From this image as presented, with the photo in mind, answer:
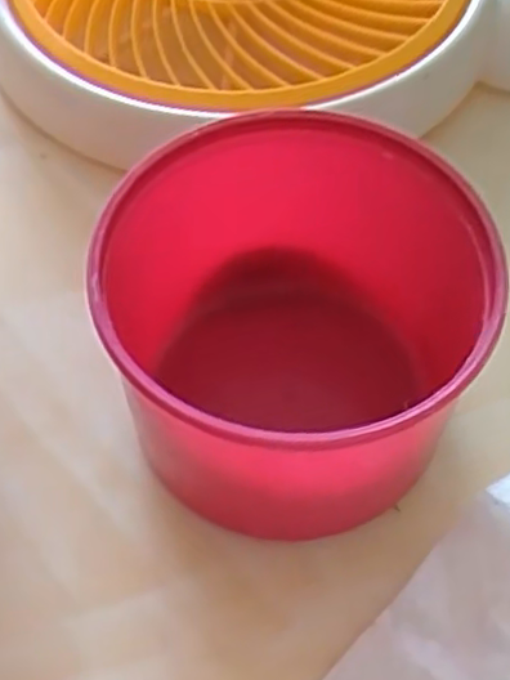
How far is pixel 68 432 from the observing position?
26.5 cm

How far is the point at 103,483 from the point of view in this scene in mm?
256

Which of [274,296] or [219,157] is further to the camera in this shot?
[274,296]

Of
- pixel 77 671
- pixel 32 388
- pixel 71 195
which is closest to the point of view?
pixel 77 671

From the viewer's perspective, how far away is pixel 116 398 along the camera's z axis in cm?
26.9

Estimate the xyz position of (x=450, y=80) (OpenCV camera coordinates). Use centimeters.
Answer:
(7.3, -9.6, 32.5)

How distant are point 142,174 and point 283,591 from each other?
121 millimetres

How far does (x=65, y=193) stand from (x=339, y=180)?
0.377 ft

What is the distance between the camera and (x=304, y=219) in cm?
26.8

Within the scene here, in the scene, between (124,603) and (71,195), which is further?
(71,195)

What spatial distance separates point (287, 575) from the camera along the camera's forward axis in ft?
0.783

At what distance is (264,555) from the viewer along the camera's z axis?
243 millimetres

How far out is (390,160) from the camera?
24.0 cm

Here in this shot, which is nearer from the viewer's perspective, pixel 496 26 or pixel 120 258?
pixel 120 258

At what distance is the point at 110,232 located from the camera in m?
0.222

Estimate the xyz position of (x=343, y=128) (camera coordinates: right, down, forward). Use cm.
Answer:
(2.4, -5.7, 23.5)

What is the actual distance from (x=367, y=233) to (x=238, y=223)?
4.1cm

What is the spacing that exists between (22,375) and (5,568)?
0.065 m

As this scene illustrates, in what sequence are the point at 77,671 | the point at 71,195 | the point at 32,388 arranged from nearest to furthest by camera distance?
the point at 77,671
the point at 32,388
the point at 71,195

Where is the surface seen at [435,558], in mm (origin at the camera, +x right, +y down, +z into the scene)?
(52, 62, 238)

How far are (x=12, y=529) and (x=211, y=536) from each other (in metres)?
0.060

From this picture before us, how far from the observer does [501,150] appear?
0.320 meters

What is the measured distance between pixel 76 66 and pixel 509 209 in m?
0.165
